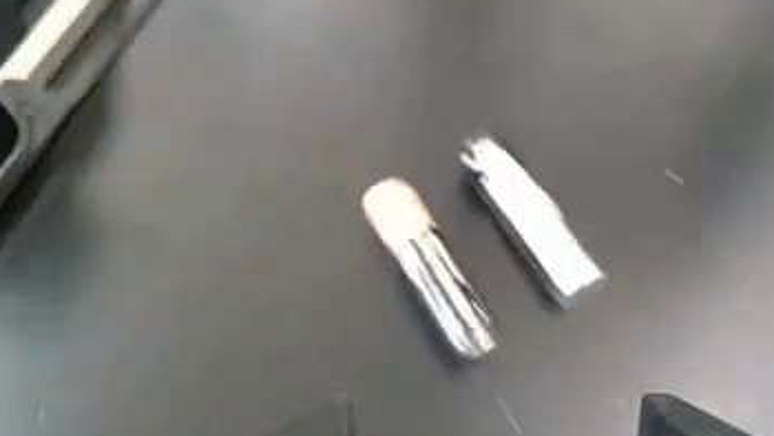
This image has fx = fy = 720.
### Relative to the silvery Energizer battery at (523, 209), is the camera's pointing error a leftward one?
yes

### If I flick the silvery Energizer battery at (523, 209) sideways toward whichever left-or-right border of the image is farthest, does it go right or left?
left

